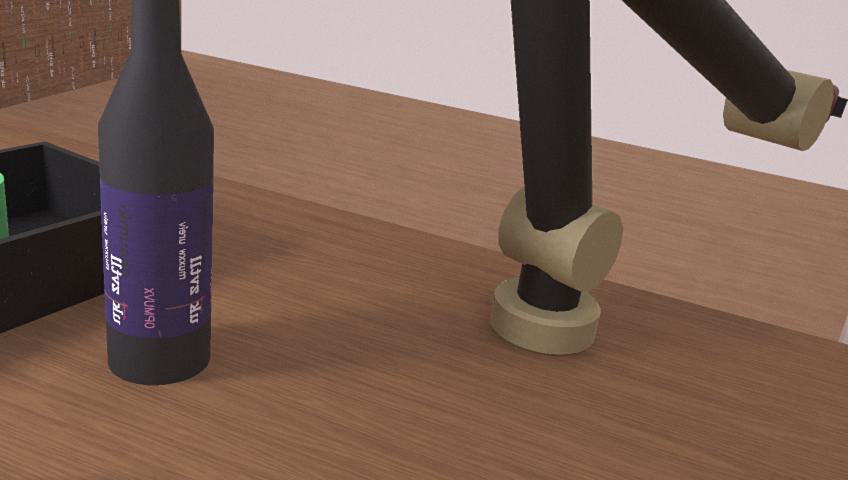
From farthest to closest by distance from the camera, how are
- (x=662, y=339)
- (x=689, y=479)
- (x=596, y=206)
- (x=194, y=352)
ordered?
(x=662, y=339) → (x=596, y=206) → (x=194, y=352) → (x=689, y=479)

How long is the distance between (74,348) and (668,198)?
3641 mm

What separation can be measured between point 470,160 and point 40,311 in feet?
11.680

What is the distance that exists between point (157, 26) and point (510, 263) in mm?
477

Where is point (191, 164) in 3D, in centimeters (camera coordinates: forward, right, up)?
(53.5, -15.6, 5.1)

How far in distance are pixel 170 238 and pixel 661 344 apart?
450mm

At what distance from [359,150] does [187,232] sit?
11.645 ft

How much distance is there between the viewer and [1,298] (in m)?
0.617

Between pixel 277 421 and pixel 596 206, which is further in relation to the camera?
pixel 596 206

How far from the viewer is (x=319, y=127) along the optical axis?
4380 mm

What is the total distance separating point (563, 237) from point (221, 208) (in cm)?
43.9

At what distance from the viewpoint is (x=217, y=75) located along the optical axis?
5.260 m

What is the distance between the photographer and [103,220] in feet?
1.812

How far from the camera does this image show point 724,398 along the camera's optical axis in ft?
2.177

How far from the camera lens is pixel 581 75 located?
585 millimetres

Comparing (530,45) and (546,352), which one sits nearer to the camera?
(530,45)

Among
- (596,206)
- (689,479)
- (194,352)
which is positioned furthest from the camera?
(596,206)

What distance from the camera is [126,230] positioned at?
0.539 metres

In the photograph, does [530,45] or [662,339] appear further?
[662,339]

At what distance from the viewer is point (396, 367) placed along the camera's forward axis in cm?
64.8

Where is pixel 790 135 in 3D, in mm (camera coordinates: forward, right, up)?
(789, 363, 104)

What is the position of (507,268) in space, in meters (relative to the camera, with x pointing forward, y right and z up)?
(0.857, 0.090, -0.031)

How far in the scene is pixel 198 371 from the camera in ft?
1.987
